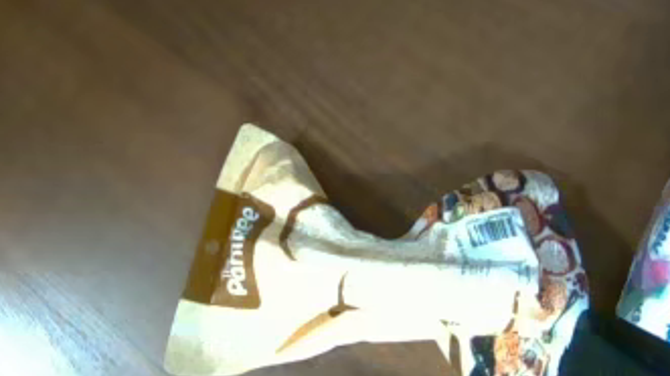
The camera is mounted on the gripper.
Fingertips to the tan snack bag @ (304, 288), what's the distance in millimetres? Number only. 273
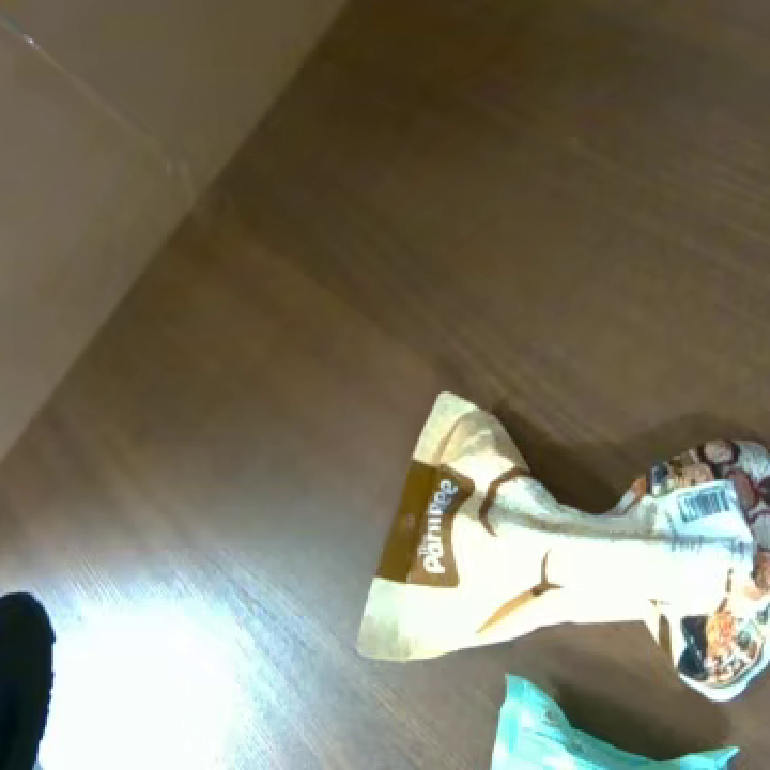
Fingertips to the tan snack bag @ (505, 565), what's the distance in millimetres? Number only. 273
